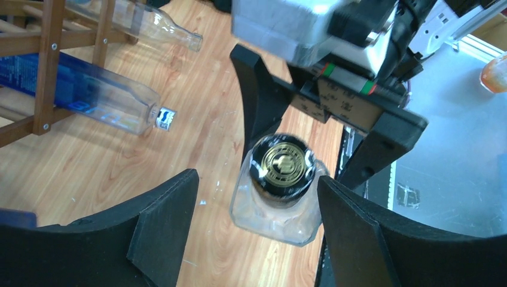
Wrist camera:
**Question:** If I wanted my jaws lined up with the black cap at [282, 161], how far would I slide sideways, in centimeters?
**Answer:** right: 1.1 cm

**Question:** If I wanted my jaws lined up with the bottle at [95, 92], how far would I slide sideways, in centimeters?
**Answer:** left: 22.8 cm

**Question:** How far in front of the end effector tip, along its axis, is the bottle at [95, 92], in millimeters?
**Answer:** about 199 mm

